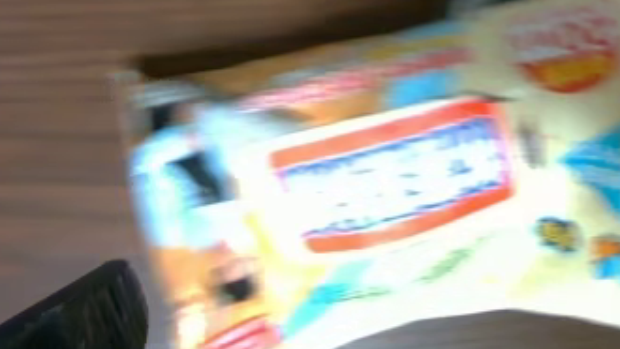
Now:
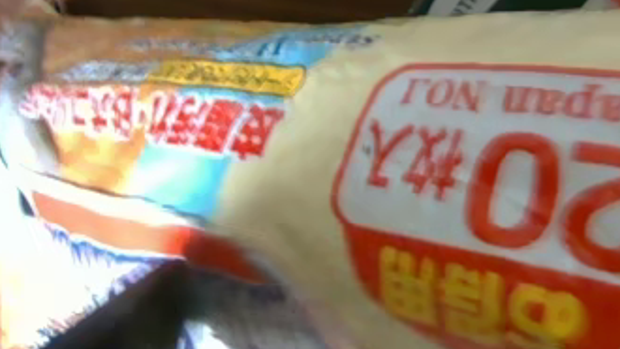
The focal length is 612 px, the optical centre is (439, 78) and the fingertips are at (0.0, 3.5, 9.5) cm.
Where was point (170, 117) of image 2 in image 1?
[398, 67]
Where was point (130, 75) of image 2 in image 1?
[349, 67]
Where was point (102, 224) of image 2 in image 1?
[385, 128]
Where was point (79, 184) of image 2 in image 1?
[343, 119]
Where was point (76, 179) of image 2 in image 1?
[336, 119]
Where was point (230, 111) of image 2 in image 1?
[436, 58]
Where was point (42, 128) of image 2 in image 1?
[275, 112]
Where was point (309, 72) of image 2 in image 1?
[464, 32]
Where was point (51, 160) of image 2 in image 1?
[298, 122]
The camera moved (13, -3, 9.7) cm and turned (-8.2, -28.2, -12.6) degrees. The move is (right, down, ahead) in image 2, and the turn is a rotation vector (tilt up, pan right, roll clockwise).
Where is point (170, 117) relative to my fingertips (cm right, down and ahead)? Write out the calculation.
In image 1: (398, 67)
Lens distortion: small
Corrected for the turn = (398, 67) rotated by (8.2, 28.2, 12.6) degrees = (730, -1)
Disparity in x = 730 − 170 = 560 px
Pixels from centre = 730 − 439 = 291 px
Depth = (focal length × move right − pixels from centre × move ahead) / disparity = (612 × 13 − 291 × 9.7) / 560 = (7956 − 2822.7) / 560 = 5133.3 / 560 = 9.2 cm
Right of the camera = (x − centre x) × depth / focal length = (170 − 439) × 9.2 / 612 = -4.0 cm
Down from the camera = (y − centre y) × depth / focal length = (117 − 78) × 9.2 / 612 = 0.6 cm
From the fingertips = (right, down, depth) − fingertips = (-4.0, 0.6, 9.2) − (0.0, 3.5, 9.5) = (-4.0, -2.9, -0.3) cm
If I closed now, would that point be between the fingertips? no
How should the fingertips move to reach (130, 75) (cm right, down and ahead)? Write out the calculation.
In image 1: (349, 67)
Lens distortion: small
Corrected for the turn = (349, 67) rotated by (8.2, 28.2, 12.6) degrees = (674, -11)
Disparity in x = 674 − 130 = 544 px
Pixels from centre = 674 − 439 = 235 px
Depth = (focal length × move right − pixels from centre × move ahead) / disparity = (612 × 13 − 235 × 9.7) / 544 = (7956 − 2279.5) / 544 = 5676.5 / 544 = 10.4 cm
Right of the camera = (x − centre x) × depth / focal length = (130 − 439) × 10.4 / 612 = -5.3 cm
Down from the camera = (y − centre y) × depth / focal length = (75 − 78) × 10.4 / 612 = -0.1 cm
From the fingertips = (right, down, depth) − fingertips = (-5.3, -0.1, 10.4) − (0.0, 3.5, 9.5) = (-5.3, -3.6, 0.9) cm
If I closed now, would that point be between the fingertips? no
